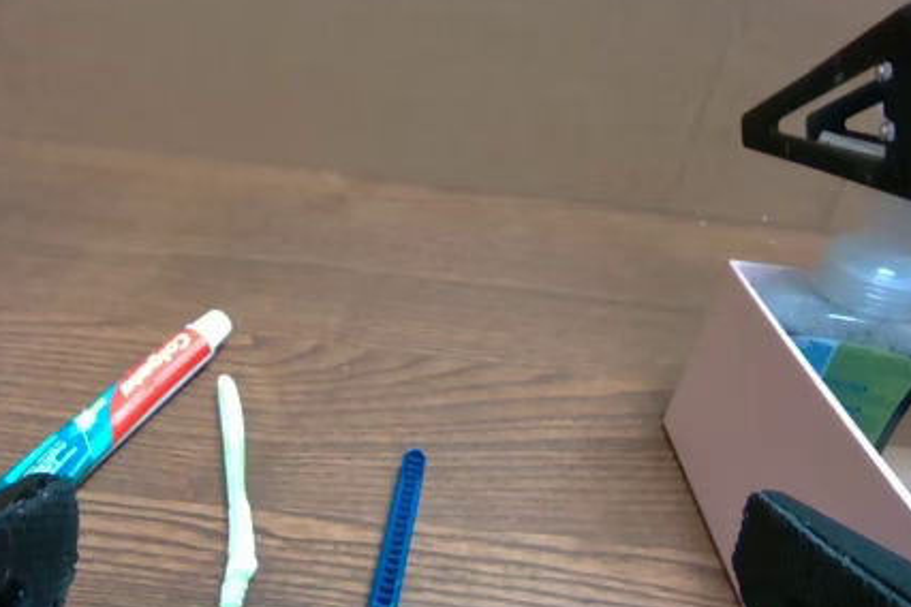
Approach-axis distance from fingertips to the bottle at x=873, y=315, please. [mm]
~175 mm
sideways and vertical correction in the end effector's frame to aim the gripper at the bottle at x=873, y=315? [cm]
right 19.2 cm and down 6.8 cm
